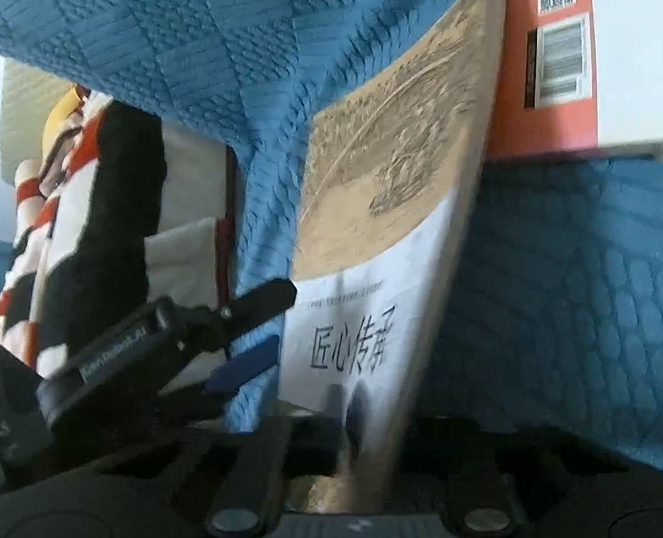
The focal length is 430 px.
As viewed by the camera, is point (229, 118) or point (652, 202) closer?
point (652, 202)

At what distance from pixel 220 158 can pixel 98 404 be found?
0.32 m

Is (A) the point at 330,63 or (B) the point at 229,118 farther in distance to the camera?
(B) the point at 229,118

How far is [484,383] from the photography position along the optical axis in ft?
0.53

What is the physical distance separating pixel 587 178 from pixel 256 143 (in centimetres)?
33.7

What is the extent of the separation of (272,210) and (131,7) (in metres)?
0.21

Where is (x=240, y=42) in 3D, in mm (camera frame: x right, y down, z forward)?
(-77, -188, 317)

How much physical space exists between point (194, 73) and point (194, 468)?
359mm

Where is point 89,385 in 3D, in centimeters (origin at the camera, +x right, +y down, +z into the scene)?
(-10.8, 4.9, 16.5)

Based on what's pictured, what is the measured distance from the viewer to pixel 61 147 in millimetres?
1099

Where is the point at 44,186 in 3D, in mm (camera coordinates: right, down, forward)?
(-973, -292, 1213)

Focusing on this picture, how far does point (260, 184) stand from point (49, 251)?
28.7 centimetres

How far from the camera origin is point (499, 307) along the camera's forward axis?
16.3cm

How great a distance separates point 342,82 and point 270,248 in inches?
5.58

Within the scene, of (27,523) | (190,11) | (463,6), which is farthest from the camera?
(190,11)

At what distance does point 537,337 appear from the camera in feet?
0.48

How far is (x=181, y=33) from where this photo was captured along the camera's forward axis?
30.7cm

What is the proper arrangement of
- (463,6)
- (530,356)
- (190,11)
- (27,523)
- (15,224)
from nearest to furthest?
(27,523) → (530,356) → (463,6) → (190,11) → (15,224)

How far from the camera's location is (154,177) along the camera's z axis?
1.337 ft

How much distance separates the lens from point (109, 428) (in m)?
0.18

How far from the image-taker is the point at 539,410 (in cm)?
13.9

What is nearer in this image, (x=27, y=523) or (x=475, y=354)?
(x=27, y=523)

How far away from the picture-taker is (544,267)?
150 millimetres
